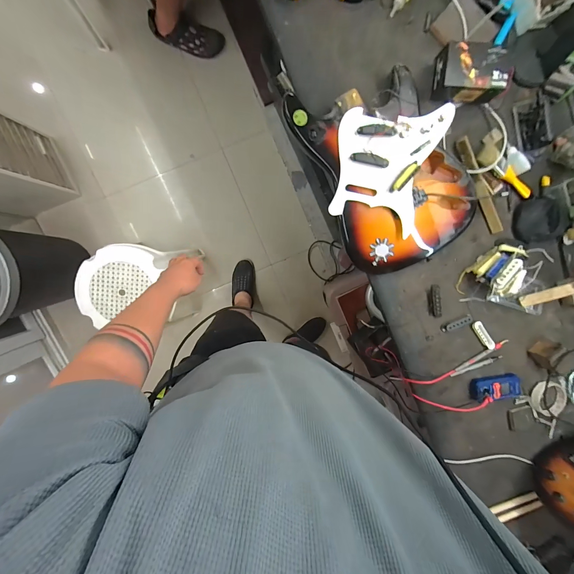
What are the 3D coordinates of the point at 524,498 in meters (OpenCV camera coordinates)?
(0.631, 0.560, 0.735)

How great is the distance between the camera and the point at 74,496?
5.51 inches

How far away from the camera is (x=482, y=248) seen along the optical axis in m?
0.68

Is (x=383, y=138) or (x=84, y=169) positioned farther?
(x=84, y=169)

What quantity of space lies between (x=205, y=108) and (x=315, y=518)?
5.098 feet

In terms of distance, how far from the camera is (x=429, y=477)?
280 millimetres

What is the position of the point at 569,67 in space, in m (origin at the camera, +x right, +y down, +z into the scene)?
(0.569, -0.443, 0.559)

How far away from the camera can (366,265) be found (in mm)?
644

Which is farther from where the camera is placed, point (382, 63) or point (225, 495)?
point (382, 63)

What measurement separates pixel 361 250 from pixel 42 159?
1.35m

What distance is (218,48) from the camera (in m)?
1.24

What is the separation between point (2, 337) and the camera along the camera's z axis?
1.13m

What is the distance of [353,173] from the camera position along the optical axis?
1.915 ft

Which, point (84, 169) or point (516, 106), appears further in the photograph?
point (84, 169)

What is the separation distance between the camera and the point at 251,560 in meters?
0.15

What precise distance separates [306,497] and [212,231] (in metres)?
1.35

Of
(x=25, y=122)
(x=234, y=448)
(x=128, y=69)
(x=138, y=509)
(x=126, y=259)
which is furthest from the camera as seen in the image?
(x=25, y=122)

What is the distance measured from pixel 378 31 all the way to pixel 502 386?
35.02 inches

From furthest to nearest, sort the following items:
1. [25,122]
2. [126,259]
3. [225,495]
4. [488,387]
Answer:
1. [25,122]
2. [126,259]
3. [488,387]
4. [225,495]

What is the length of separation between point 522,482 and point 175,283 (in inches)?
40.34

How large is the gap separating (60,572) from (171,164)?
1476mm

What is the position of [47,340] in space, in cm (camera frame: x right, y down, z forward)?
(-112.5, 25.4, 130.4)

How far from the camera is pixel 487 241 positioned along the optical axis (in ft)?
2.21
